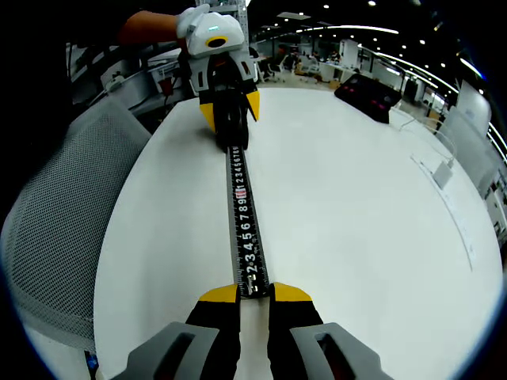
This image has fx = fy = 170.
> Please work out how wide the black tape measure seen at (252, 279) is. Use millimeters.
Maybe 24 millimeters.
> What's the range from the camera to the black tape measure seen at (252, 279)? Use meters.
Around 0.120 meters.
